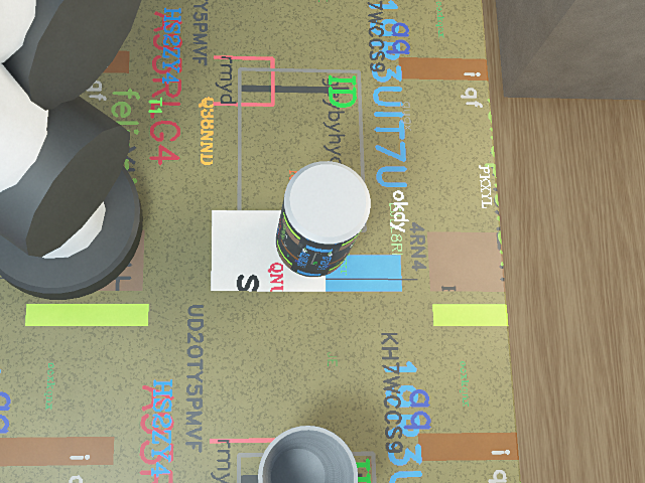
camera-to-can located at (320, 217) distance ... 64.0 centimeters.
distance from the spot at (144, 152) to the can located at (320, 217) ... 21.3 centimeters.
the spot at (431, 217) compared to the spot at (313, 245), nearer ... The spot at (313, 245).
